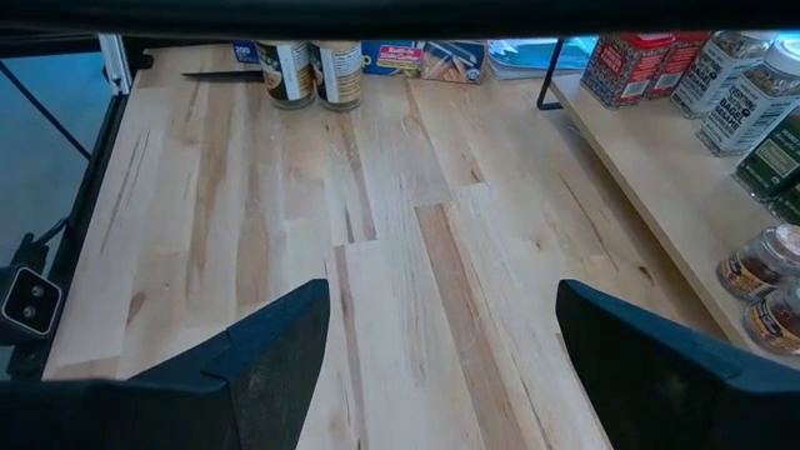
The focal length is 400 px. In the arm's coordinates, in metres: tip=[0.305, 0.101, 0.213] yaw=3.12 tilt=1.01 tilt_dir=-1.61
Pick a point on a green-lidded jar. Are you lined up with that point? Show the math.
Green-lidded jar: at (768, 169)
Going straight down, the gripper lands at: (415, 446)
Error right in the image ≈ 0.329 m
Error up in the image ≈ 0.220 m
Image right, in the arm's axes = (cos(yaw), sin(yaw)) = (cos(3.12), sin(3.12)) = (-1.000, 0.022)
Image up, in the arm's axes = (-sin(yaw), cos(yaw)) = (-0.022, -1.000)
Move = error right × image right + error up × image up = 0.329 × (-1.000, 0.022) + 0.220 × (-0.022, -1.000) = (-0.334, -0.213) m
Target = tip + move = (0.305, 0.101) + (-0.334, -0.213) = (-0.029, -0.112) m
Length of the move = √((-0.334)² + (-0.213)²) = 0.396 m
Lined up (within 0.02 m)? 0.396 ≥ 0.02, so no
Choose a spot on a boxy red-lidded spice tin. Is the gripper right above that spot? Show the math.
Boxy red-lidded spice tin: at (629, 54)
Going straight down, the gripper lands at: (415, 446)
Error right in the image ≈ 0.224 m
Error up in the image ≈ 0.352 m
Image right, in the arm's axes = (cos(yaw), sin(yaw)) = (cos(3.12), sin(3.12)) = (-1.000, 0.022)
Image up, in the arm's axes = (-sin(yaw), cos(yaw)) = (-0.022, -1.000)
Move = error right × image right + error up × image up = 0.224 × (-1.000, 0.022) + 0.352 × (-0.022, -1.000) = (-0.232, -0.347) m
Target = tip + move = (0.305, 0.101) + (-0.232, -0.347) = (0.073, -0.246) m
Length of the move = √((-0.232)² + (-0.347)²) = 0.417 m
Lined up (within 0.02 m)? 0.417 ≥ 0.02, so no
